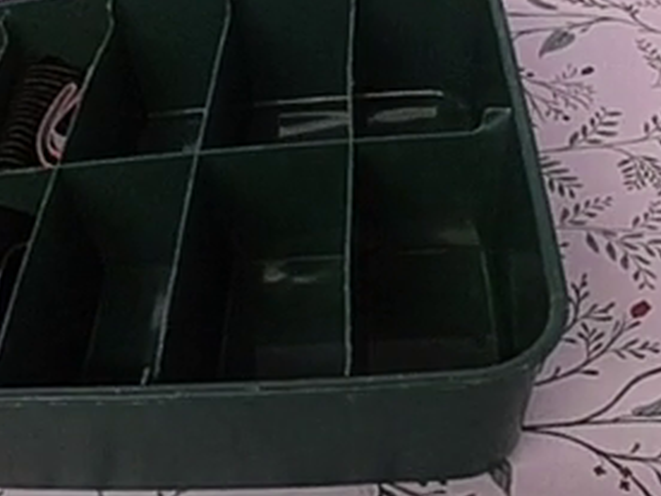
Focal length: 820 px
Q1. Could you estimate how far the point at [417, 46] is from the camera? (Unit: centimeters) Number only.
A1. 39.4

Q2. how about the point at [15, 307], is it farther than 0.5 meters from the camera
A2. no

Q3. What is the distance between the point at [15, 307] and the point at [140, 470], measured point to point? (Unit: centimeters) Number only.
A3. 7.0

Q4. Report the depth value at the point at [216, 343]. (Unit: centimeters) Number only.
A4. 31.3

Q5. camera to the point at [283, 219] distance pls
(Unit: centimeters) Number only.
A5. 32.8

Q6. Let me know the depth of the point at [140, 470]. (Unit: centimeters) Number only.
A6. 26.7

